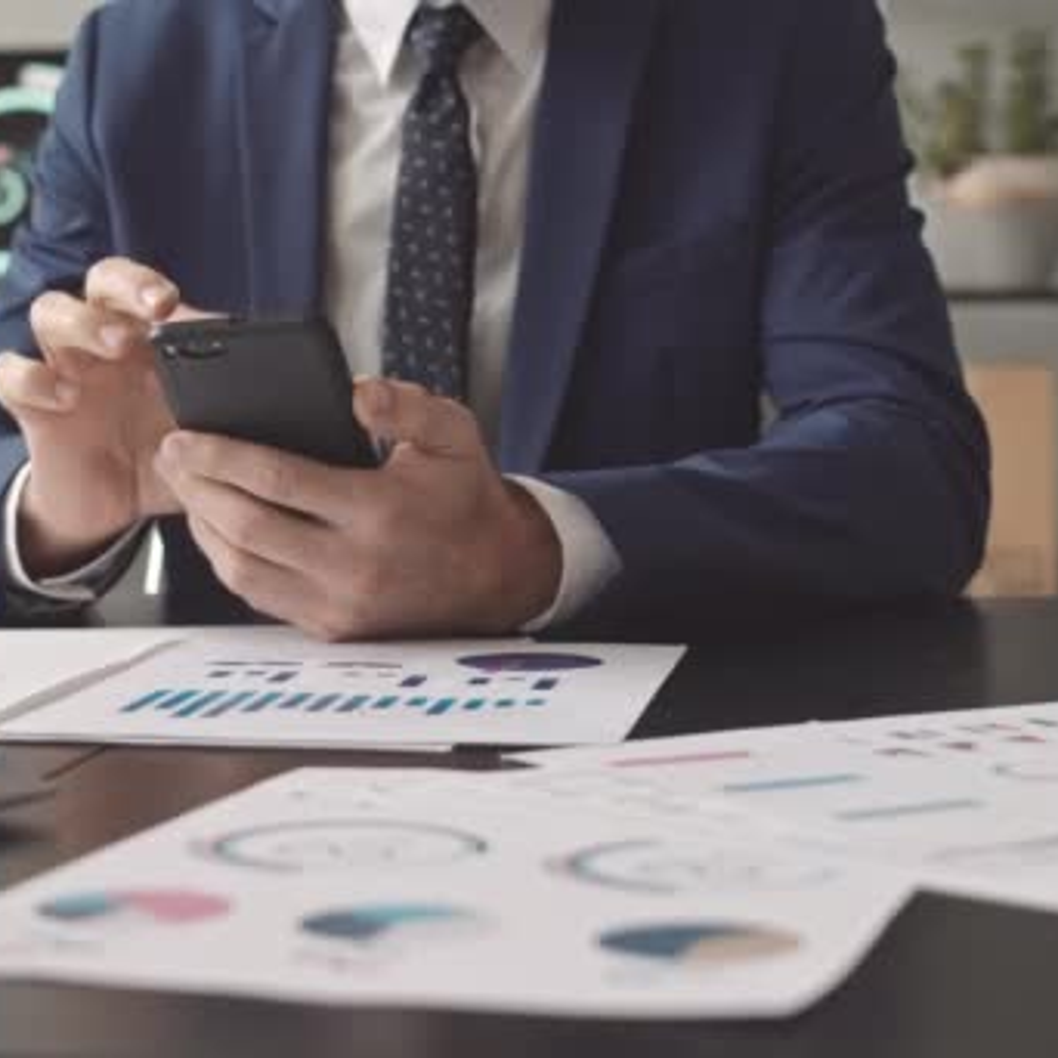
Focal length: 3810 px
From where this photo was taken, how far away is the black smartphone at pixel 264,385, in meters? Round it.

It's 1.96 m away.

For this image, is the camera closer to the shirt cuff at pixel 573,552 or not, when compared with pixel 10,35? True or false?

True.

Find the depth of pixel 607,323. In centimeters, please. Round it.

About 250 cm from the camera.

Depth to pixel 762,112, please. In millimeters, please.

It's 2508 mm away.

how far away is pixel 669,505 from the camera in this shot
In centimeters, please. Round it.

Roughly 212 cm.

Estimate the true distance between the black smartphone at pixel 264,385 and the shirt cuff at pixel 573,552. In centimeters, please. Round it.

I get 22 cm.

